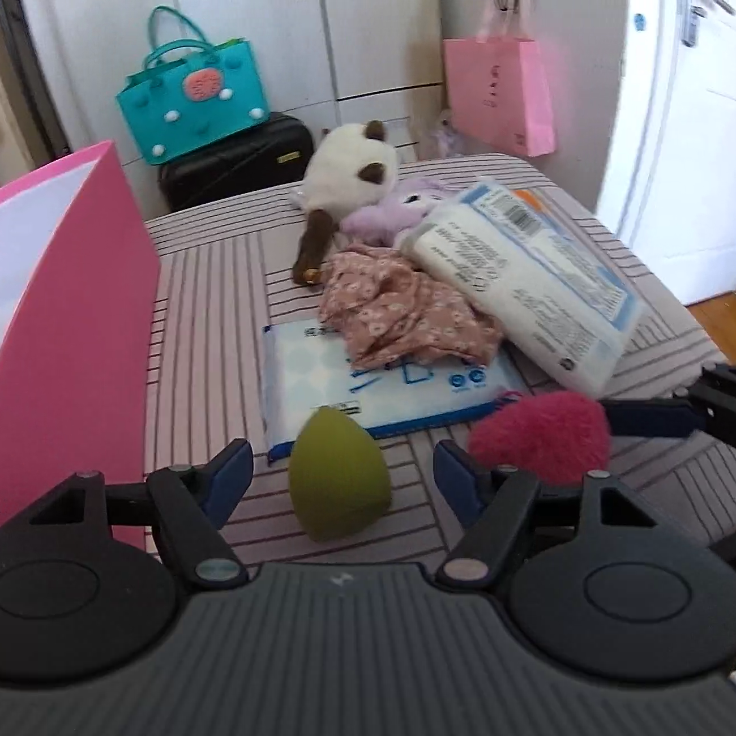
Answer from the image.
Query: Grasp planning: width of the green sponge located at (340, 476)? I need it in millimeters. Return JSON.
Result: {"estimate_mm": 38}
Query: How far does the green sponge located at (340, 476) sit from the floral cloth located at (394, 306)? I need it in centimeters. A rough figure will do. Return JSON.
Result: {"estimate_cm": 8}
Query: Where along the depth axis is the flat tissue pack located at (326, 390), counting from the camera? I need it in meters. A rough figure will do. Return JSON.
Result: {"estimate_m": 0.20}
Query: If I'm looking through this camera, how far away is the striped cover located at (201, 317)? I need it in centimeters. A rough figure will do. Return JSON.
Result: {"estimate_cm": 27}
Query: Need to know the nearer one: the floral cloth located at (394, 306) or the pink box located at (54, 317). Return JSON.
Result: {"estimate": "pink box"}
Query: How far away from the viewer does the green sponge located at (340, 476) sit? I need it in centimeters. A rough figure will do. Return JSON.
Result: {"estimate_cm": 15}
